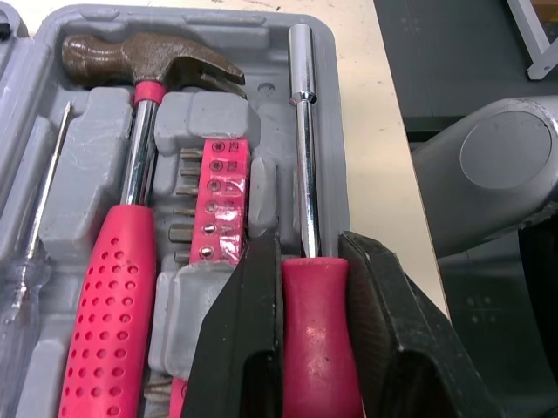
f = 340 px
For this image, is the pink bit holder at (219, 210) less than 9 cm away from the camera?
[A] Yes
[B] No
B

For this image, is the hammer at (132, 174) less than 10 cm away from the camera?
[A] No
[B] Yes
A

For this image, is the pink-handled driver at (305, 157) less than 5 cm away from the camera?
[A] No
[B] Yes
A

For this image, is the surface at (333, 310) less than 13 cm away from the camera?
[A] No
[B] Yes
B

